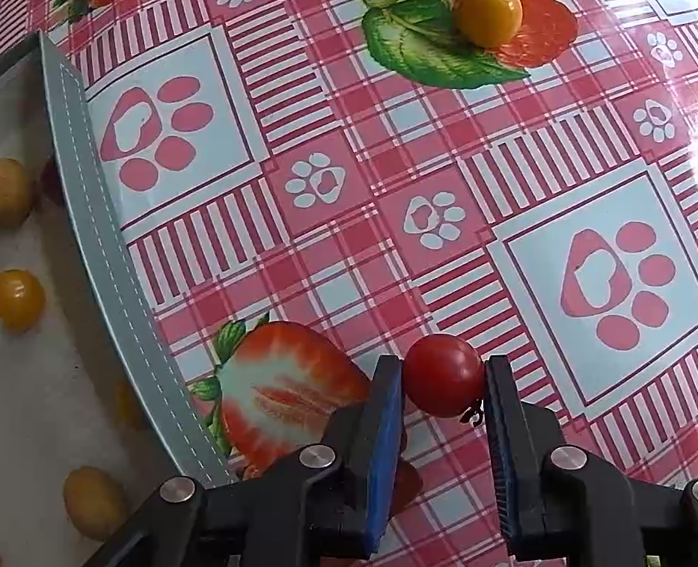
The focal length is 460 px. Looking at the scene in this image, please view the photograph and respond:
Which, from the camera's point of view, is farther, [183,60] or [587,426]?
[183,60]

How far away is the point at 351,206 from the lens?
5.77 inches

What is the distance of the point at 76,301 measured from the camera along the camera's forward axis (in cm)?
14.6

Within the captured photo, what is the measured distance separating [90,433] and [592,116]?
0.708 ft

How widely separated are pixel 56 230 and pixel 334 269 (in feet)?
0.357

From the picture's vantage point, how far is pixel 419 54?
150mm

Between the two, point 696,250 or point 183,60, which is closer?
point 696,250

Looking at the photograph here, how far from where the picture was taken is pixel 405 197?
14.6cm

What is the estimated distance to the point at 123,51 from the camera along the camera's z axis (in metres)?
0.159

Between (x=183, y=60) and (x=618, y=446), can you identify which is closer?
(x=618, y=446)

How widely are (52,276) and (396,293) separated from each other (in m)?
0.127

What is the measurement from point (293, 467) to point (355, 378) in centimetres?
6.2

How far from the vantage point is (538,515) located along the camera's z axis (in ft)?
0.218

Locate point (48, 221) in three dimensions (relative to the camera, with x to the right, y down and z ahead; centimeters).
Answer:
(-11.8, -2.0, 15.0)

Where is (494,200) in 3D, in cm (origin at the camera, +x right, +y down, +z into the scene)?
(4.7, -2.7, 14.3)

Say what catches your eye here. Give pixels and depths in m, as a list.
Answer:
- tray (89,188): 0.133 m
- red tomato (444,375): 0.112 m

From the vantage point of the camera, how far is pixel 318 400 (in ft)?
0.465

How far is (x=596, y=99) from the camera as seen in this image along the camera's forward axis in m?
0.145
